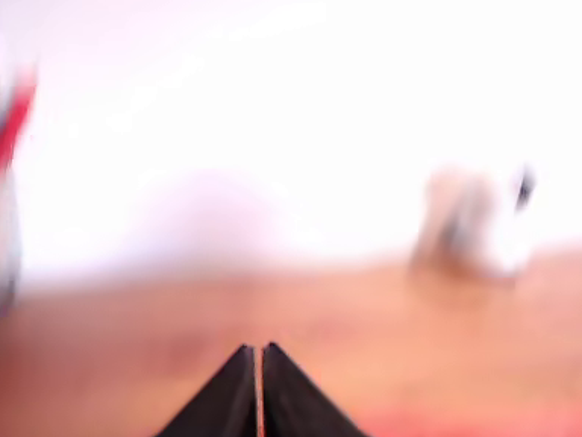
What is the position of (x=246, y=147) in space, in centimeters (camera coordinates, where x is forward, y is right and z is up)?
(75.4, -4.9, 7.8)

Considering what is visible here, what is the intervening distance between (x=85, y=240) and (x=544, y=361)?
475 mm

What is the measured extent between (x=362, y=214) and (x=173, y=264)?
0.771 ft

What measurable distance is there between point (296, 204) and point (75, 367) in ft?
1.139

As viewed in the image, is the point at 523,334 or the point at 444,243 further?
the point at 444,243

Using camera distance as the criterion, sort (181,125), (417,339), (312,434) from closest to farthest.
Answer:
(312,434)
(417,339)
(181,125)

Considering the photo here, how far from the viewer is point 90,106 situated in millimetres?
694

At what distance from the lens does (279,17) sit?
0.712 m

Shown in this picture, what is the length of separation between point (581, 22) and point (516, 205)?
21.7 centimetres

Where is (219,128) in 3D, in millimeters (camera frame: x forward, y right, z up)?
(737, -78, 98)

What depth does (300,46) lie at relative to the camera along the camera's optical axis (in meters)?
0.729

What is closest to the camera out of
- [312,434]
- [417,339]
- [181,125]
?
[312,434]

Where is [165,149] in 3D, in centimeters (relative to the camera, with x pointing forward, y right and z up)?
(73.0, -13.5, 7.5)

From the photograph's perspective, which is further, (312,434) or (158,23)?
(158,23)

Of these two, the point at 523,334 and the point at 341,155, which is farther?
the point at 341,155

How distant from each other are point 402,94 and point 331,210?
153 mm

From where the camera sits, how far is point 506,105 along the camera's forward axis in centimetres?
81.2

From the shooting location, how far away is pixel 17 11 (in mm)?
643

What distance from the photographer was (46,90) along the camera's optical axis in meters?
0.676

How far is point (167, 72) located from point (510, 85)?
0.389m

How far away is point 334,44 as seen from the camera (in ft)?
2.419

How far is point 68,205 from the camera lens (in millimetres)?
725

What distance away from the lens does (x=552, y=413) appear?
0.458 meters
